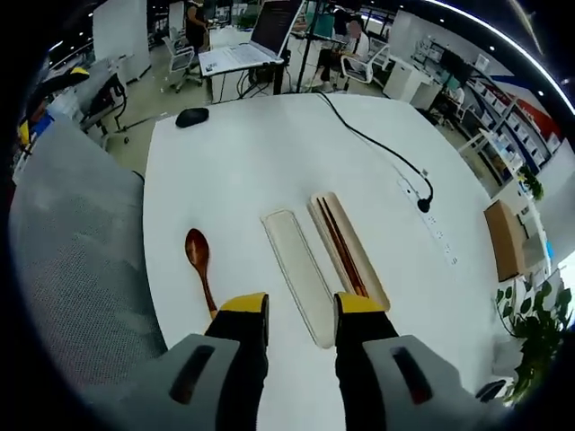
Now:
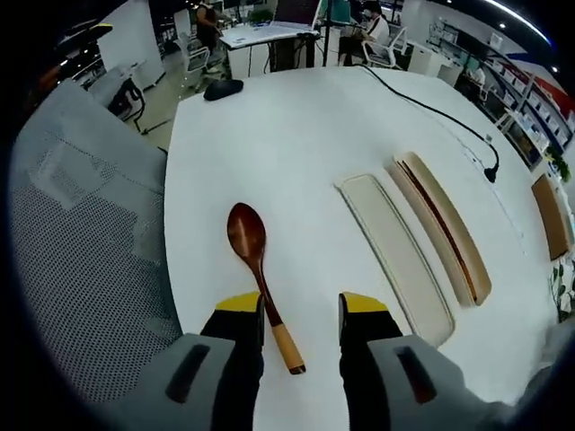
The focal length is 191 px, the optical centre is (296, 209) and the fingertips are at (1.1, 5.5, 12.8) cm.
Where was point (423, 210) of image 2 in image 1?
[328, 241]
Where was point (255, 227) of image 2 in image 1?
[202, 246]
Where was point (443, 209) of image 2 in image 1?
[350, 240]
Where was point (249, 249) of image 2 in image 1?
[197, 259]
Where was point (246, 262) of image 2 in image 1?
[196, 268]
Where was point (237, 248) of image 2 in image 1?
[190, 258]
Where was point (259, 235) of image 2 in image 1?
[205, 251]
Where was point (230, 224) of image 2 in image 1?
[187, 243]
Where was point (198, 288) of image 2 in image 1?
[165, 285]
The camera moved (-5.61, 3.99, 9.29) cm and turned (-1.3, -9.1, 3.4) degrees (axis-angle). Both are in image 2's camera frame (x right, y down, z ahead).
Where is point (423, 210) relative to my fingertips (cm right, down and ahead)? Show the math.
Match in image 1: (328, 241)
Lens distortion: too large to triangulate
Estimated depth ≈ 19.9 cm
Right of the camera ≈ 15.8 cm
Down from the camera ≈ 0.1 cm
From the fingertips = (right, down, depth) - fingertips = (15.8, 0.1, 19.9) - (1.1, 5.5, 12.8) = (14.7, -5.4, 7.1) cm
Between the fingers? no
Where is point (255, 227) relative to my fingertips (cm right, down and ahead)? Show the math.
Match in image 1: (202, 246)
Lens distortion: too large to triangulate
Estimated depth ≈ 19.2 cm
Right of the camera = (x - centre x) × depth / focal length = (255 - 296) × 19.2 / 191 = -4.1 cm
Down from the camera = (y - centre y) × depth / focal length = (227 - 209) × 19.2 / 191 = 1.8 cm
From the fingertips = (right, down, depth) - fingertips = (-4.1, 1.8, 19.2) - (1.1, 5.5, 12.8) = (-5.2, -3.7, 6.4) cm
Between the fingers? no
